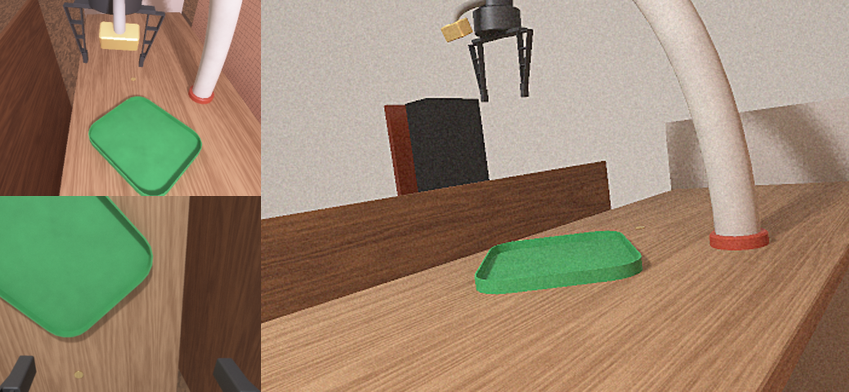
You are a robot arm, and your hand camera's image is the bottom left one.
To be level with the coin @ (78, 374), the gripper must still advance 278 mm.
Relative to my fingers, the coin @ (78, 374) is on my left.
